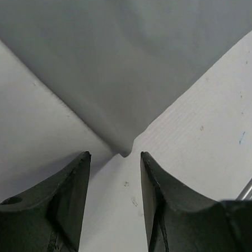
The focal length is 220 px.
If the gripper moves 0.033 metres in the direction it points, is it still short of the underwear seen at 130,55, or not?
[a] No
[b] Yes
b
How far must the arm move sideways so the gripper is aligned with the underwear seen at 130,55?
right 0.010 metres
